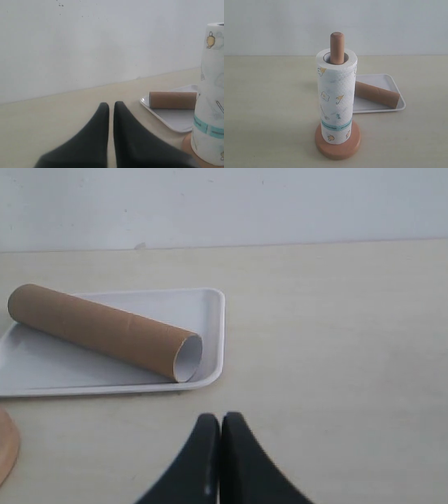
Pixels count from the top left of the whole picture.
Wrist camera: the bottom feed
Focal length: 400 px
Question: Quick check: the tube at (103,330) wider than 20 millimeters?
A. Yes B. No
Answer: A

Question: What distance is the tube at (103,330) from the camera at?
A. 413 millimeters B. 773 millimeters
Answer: A

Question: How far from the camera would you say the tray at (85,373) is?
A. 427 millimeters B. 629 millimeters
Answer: A

